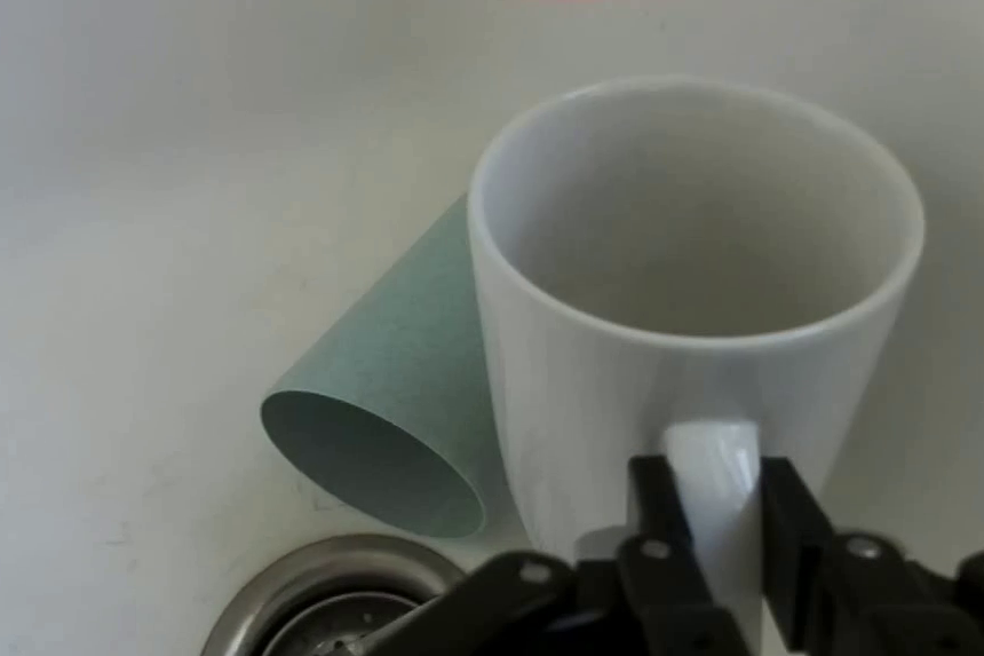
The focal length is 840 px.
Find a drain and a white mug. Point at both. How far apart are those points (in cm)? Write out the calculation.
Drain: pixel (356, 579), depth: about 31.7 cm
White mug: pixel (697, 215), depth: about 20.4 cm
Offset in the image plane: about 15.6 cm
Depth offset = 31.7 - 20.4 = 11.3 cm
Straight-line distance = sqrt(offset in the image plane^2 + depth offset^2) = sqrt(15.6^2 + 11.3^2) = 19.3 cm
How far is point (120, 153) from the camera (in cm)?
38.8
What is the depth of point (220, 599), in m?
0.312
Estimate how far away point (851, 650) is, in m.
0.112
